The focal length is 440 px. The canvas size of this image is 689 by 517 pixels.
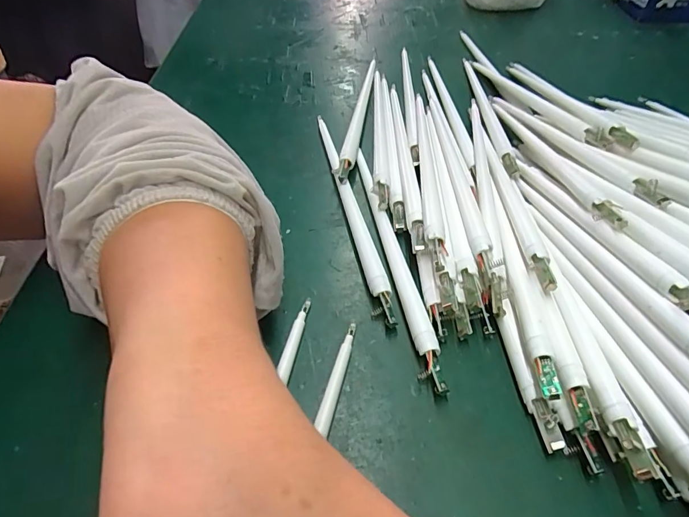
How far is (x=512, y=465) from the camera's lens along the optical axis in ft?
0.63

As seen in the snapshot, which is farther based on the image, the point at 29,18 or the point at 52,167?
the point at 29,18

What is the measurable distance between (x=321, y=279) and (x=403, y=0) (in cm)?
47.9

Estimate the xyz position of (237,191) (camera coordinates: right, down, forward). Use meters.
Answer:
(-0.042, -0.027, 0.177)

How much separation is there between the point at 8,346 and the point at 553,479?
0.26m

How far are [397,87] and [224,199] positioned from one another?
28.0cm

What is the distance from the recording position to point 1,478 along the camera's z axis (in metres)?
0.19

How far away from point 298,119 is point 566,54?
1.091 feet

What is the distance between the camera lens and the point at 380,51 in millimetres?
461

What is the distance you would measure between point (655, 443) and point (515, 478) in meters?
0.06

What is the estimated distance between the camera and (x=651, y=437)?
0.19 meters

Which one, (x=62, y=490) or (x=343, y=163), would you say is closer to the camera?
(x=62, y=490)

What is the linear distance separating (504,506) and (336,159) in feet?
0.75

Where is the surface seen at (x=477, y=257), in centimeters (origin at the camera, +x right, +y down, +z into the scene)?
(7.2, -0.1, 23.7)

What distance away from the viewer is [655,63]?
46.3cm

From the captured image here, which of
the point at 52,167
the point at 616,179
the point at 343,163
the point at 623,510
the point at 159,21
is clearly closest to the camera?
the point at 623,510

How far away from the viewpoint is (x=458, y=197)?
0.28 m

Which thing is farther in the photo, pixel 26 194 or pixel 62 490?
pixel 26 194

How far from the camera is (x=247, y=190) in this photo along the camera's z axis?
0.592 feet

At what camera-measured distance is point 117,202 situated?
6.55 inches

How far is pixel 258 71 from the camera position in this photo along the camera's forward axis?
0.43 metres

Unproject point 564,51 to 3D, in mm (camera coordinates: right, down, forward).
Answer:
(250, -235, 491)

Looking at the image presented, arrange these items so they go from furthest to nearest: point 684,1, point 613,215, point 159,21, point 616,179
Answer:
point 159,21
point 684,1
point 616,179
point 613,215
